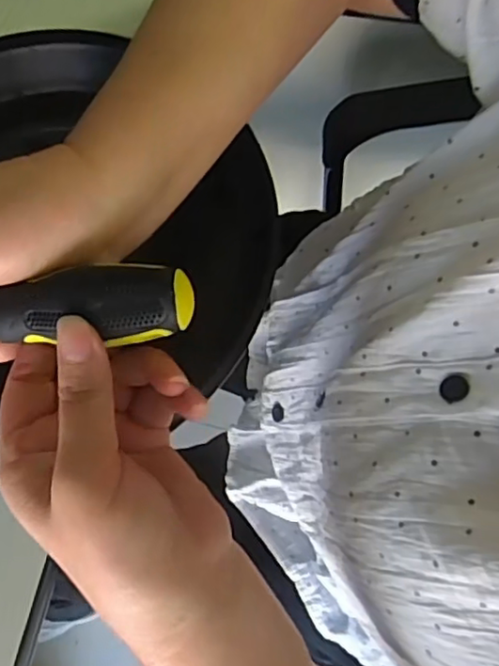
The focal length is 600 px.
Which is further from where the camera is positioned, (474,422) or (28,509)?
(474,422)

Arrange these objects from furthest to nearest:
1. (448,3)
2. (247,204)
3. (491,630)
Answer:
(247,204), (448,3), (491,630)

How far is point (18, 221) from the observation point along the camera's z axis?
0.20 metres

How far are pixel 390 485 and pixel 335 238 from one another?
0.23 m

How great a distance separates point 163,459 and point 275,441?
6.70 inches

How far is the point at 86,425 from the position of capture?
19.8cm

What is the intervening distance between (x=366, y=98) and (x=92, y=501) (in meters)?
0.46

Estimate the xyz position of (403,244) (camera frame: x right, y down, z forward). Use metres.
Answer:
(0.065, -0.041, 0.276)

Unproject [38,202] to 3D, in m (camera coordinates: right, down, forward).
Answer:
(-0.076, -0.047, 0.204)

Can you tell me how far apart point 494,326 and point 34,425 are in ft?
0.58

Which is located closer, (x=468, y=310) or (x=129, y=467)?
(x=129, y=467)

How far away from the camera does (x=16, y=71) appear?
34.2cm

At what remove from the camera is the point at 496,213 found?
242 mm

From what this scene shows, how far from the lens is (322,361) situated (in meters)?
0.35

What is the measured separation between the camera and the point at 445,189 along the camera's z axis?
0.27m

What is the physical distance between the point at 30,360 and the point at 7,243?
0.05 meters

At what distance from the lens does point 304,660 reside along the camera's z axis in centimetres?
25.2

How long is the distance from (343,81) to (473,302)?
1.577 ft

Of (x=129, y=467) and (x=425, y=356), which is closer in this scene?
(x=129, y=467)

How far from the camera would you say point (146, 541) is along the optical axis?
194mm

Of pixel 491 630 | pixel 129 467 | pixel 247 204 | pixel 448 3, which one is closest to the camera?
pixel 129 467

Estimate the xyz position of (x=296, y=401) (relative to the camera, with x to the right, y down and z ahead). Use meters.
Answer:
(0.025, 0.039, 0.378)

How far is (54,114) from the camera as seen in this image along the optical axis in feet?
1.20
